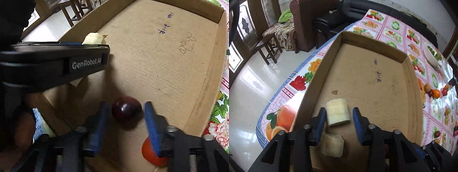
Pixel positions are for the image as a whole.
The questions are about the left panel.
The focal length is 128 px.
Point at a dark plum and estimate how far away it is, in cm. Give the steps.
Pixel: (126, 109)
Opposite edges: (113, 117), (136, 99)
Apparent span = sqrt((136 - 113)^2 + (117 - 99)^2) = 29 px
Real span ≈ 2.9 cm
Distance = focal length * real span / apparent span = 128 * 2.9 / 29 = 12.8 cm
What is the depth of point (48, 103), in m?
0.150
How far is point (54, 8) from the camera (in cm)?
236.0
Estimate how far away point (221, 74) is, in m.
0.103
